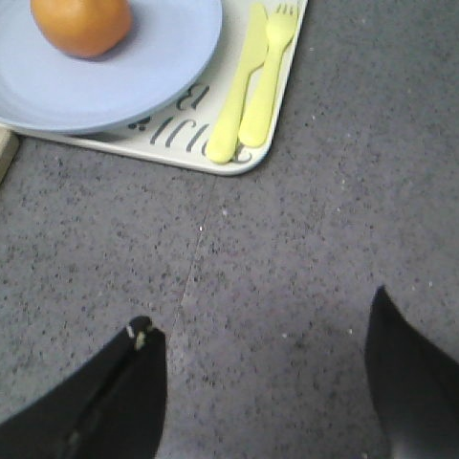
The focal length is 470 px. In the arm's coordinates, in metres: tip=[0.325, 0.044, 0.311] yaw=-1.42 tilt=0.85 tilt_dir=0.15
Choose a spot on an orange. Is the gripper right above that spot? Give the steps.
Orange: pixel (82, 28)
Where the gripper would land: (267, 421)
Gap right in the image ≈ -0.130 m
Gap up in the image ≈ 0.267 m
Image right, in the arm's axes = (cos(yaw), sin(yaw)) = (cos(-1.42), sin(-1.42)) = (0.150, -0.989)
Image up, in the arm's axes = (-sin(yaw), cos(yaw)) = (0.989, 0.150)
Move = gap right × image right + gap up × image up = -0.130 × (0.150, -0.989) + 0.267 × (0.989, 0.150) = (0.245, 0.169) m
Goal = tip + move = (0.325, 0.044) + (0.245, 0.169) = (0.570, 0.213) m
Length of the move = √(0.245² + 0.169²) = 0.298 m
Lined up (within 0.02 m)? 0.298 ≥ 0.02, so no
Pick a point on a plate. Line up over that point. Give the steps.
Plate: pixel (33, 88)
Where the gripper would land: (267, 421)
Gap right in the image ≈ -0.184 m
Gap up in the image ≈ 0.253 m
Image right, in the arm's axes = (cos(yaw), sin(yaw)) = (cos(-1.42), sin(-1.42)) = (0.150, -0.989)
Image up, in the arm's axes = (-sin(yaw), cos(yaw)) = (0.989, 0.150)
Move = gap right × image right + gap up × image up = -0.184 × (0.150, -0.989) + 0.253 × (0.989, 0.150) = (0.223, 0.220) m
Goal = tip + move = (0.325, 0.044) + (0.223, 0.220) = (0.548, 0.264) m
Length of the move = √(0.223² + 0.220²) = 0.313 m
Lined up before the move (within 0.02 m)? 0.313 ≥ 0.02, so no
